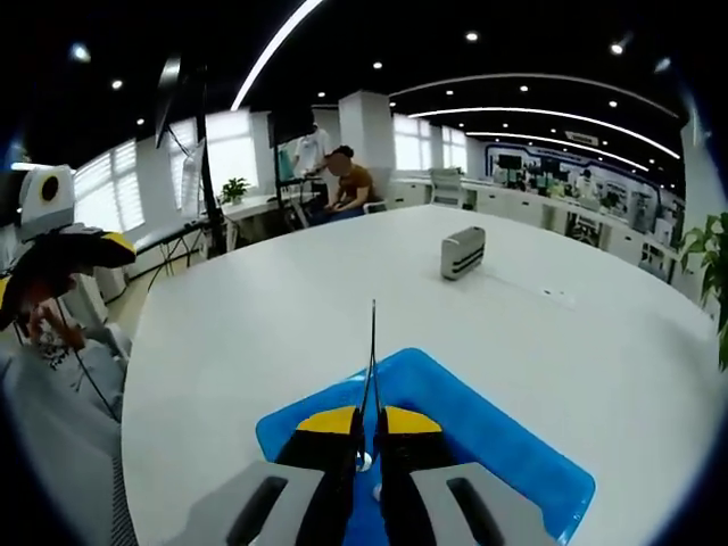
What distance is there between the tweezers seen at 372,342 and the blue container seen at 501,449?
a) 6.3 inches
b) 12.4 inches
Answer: a
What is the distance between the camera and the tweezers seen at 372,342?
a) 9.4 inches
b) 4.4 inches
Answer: a
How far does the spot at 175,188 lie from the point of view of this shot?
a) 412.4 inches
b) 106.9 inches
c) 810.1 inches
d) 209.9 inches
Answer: b
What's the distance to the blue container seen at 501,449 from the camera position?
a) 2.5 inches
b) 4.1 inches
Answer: b
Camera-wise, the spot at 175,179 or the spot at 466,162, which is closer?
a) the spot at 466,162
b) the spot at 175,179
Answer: b
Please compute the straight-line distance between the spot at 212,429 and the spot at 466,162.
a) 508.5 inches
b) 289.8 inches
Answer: b
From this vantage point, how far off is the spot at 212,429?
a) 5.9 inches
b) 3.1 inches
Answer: a
